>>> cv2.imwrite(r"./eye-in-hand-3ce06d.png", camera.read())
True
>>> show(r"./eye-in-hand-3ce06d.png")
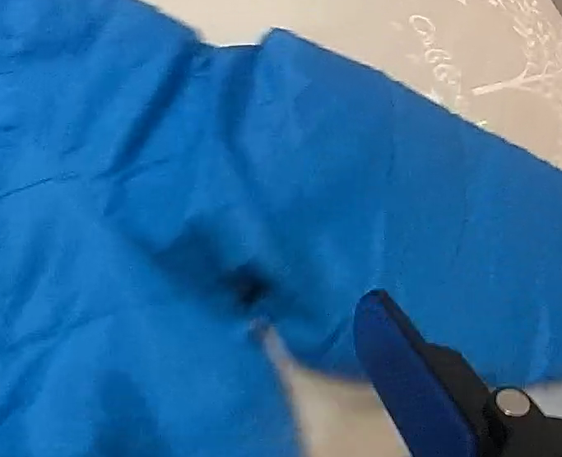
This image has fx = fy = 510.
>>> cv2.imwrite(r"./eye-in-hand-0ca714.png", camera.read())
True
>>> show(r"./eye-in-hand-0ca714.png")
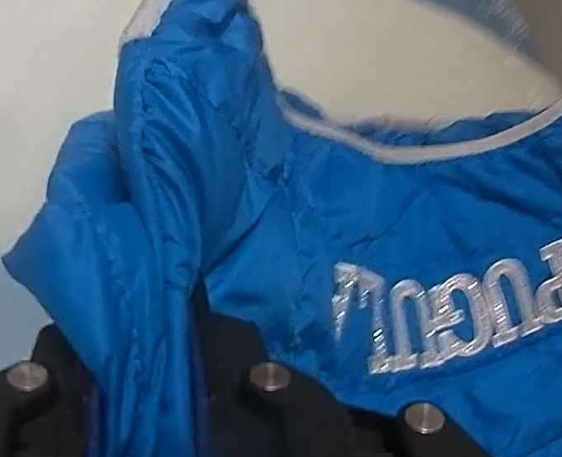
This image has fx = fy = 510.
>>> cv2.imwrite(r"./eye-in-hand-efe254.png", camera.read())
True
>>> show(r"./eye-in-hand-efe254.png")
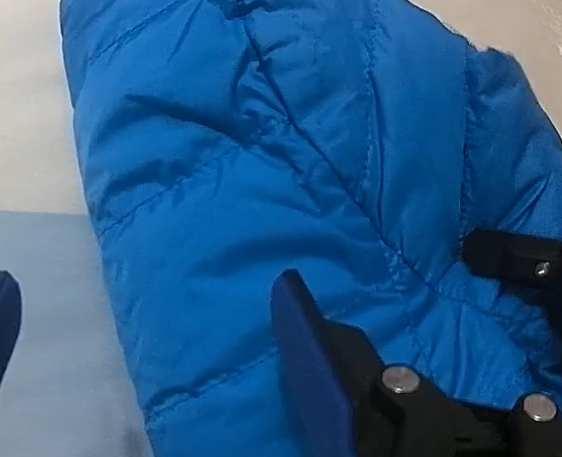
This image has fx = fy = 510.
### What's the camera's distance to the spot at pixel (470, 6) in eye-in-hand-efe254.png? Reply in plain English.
The camera is separated from the spot at pixel (470, 6) in eye-in-hand-efe254.png by 39.2 centimetres.

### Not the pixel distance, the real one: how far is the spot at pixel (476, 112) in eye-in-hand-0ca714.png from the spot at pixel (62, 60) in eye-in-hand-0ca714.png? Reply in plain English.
The Euclidean distance from the spot at pixel (476, 112) in eye-in-hand-0ca714.png to the spot at pixel (62, 60) in eye-in-hand-0ca714.png measures 44.5 centimetres.

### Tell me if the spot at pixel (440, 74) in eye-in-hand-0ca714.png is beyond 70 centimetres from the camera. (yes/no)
No.

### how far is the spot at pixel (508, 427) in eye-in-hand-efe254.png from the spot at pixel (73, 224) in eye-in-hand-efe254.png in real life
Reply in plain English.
The spot at pixel (73, 224) in eye-in-hand-efe254.png and the spot at pixel (508, 427) in eye-in-hand-efe254.png are 19.5 centimetres apart.

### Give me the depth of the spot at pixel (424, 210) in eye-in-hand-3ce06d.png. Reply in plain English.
The photo places the spot at pixel (424, 210) in eye-in-hand-3ce06d.png at a depth of 23.4 centimetres.

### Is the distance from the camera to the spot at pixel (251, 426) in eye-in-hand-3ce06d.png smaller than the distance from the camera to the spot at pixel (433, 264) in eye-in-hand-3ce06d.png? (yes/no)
Yes.

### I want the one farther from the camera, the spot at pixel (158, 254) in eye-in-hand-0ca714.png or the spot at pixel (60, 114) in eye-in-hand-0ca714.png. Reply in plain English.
Between the spot at pixel (60, 114) in eye-in-hand-0ca714.png and the spot at pixel (158, 254) in eye-in-hand-0ca714.png, the one that lies farther from the camera is the spot at pixel (60, 114) in eye-in-hand-0ca714.png.

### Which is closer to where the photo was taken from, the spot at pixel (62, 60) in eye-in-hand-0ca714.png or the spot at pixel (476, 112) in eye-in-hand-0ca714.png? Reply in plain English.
Between the spot at pixel (62, 60) in eye-in-hand-0ca714.png and the spot at pixel (476, 112) in eye-in-hand-0ca714.png, the one more in the foreground is the spot at pixel (62, 60) in eye-in-hand-0ca714.png.

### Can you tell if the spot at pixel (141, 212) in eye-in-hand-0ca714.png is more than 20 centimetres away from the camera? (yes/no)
No.

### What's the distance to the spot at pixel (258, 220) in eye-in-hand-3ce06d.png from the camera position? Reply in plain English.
From where the picture was taken, the spot at pixel (258, 220) in eye-in-hand-3ce06d.png is about 18.5 centimetres away.

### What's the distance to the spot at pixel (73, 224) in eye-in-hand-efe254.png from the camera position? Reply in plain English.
Relative to the camera, the spot at pixel (73, 224) in eye-in-hand-efe254.png sits at a depth of 21.5 centimetres.

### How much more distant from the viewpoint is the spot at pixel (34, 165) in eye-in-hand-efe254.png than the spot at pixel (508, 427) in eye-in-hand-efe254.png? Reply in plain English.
The difference in camera distance, the spot at pixel (34, 165) in eye-in-hand-efe254.png minus the spot at pixel (508, 427) in eye-in-hand-efe254.png, is 13.3 centimetres.

